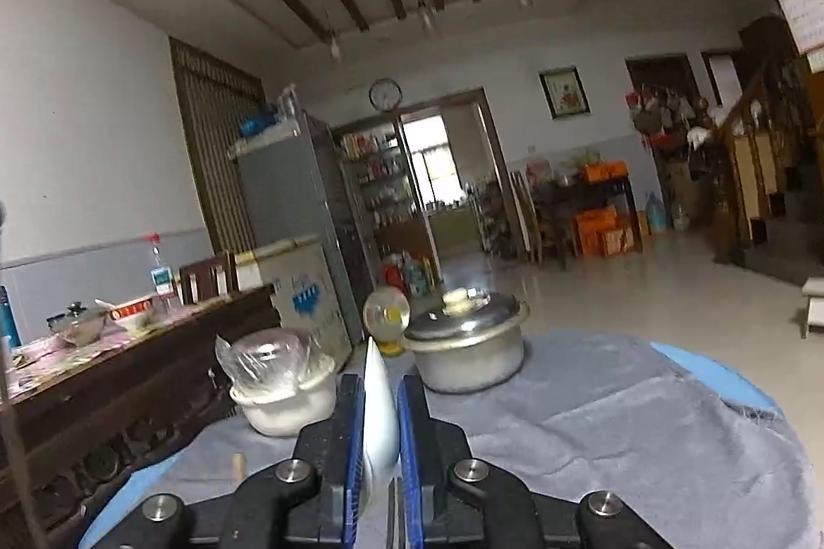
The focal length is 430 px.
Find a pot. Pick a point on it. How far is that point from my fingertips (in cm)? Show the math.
Where the fingertips would meet: at (379, 392), depth ≈ 12.9 cm
Pot: at (467, 343), depth ≈ 60.7 cm
Ahead = object depth - fingertip depth = 60.7 - 12.9 = 47.8 cm
Right of the fingertips ≈ 13.0 cm
Down from the fingertips ≈ 6.5 cm
Straight-line distance = √(ahead² + right² + down²) = √(47.8² + 13.0² + 6.5²) = 50.0 cm
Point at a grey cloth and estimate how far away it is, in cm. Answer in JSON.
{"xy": [593, 414], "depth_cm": 46.7}
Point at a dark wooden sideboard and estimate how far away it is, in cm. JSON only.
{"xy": [130, 407], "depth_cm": 60.8}
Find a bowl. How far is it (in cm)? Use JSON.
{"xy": [134, 315], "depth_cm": 88.7}
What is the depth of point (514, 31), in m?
4.26
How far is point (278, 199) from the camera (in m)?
3.21
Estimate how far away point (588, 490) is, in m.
0.34
